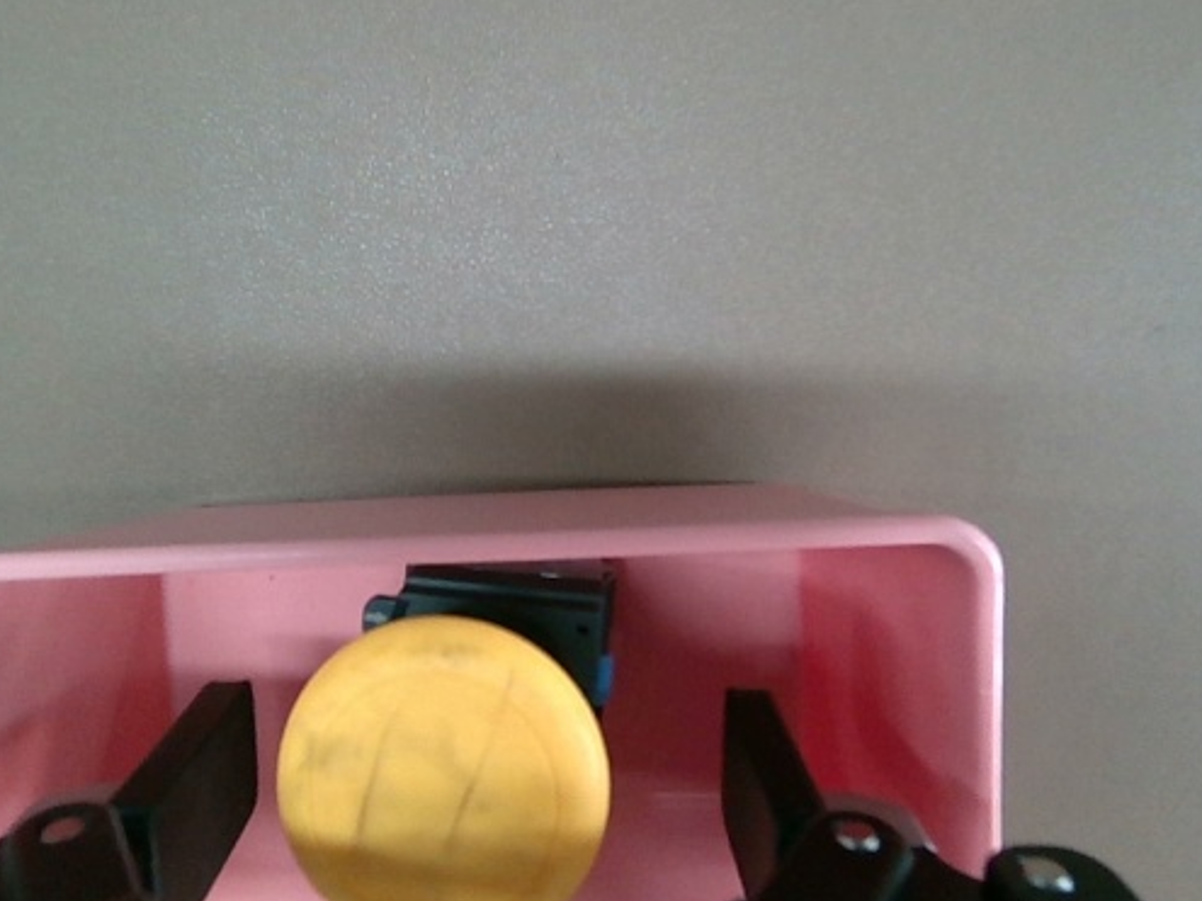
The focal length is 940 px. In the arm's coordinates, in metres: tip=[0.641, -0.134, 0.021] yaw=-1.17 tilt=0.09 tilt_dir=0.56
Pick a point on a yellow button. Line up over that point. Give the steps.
Yellow button: at (440, 768)
Spot straight below the gripper: (495, 724)
Offset right in the image ≈ -0.002 m
Offset up in the image ≈ 0.017 m (measured parallel to the ground, though from here the point appears below the landing spot)
Image right, in the arm's axes = (cos(yaw), sin(yaw)) = (cos(-1.17), sin(-1.17)) = (0.390, -0.921)
Image up, in the arm's axes = (-sin(yaw), cos(yaw)) = (0.921, 0.390)
Move = offset right * image right + offset up * image up = -0.002 * (0.390, -0.921) + 0.017 * (0.921, 0.390) = (0.015, 0.008) m
New position = tip + move = (0.641, -0.134) + (0.015, 0.008) = (0.656, -0.126) m
Distance to move = sqrt(0.015^2 + 0.008^2) = 0.017 m
Lined up before the move (within 0.02 m)? 0.017 < 0.02, so yes
